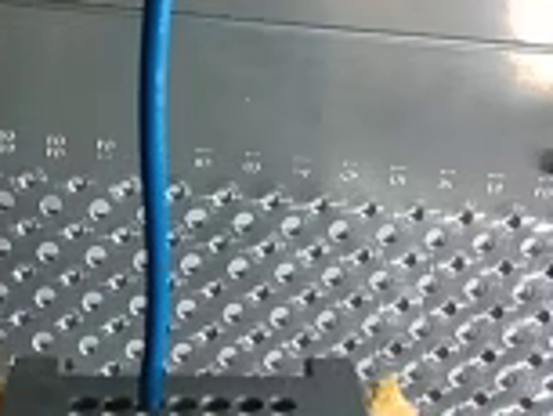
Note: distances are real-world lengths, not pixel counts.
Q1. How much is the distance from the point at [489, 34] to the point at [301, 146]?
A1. roughly 0.084 m

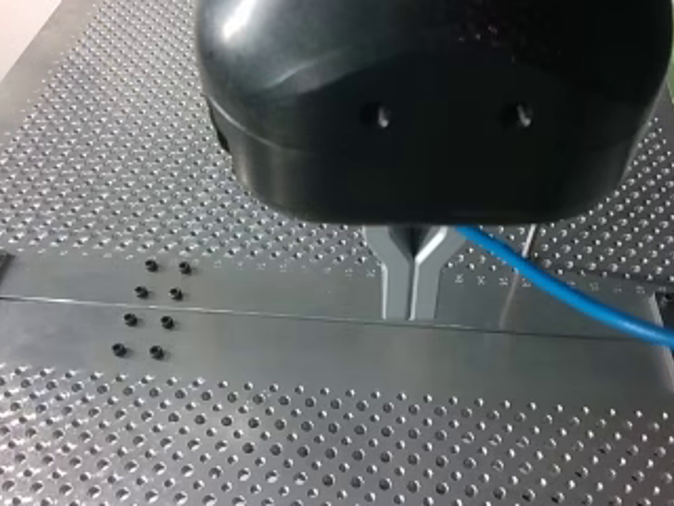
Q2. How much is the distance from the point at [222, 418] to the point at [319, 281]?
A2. roughly 0.150 m

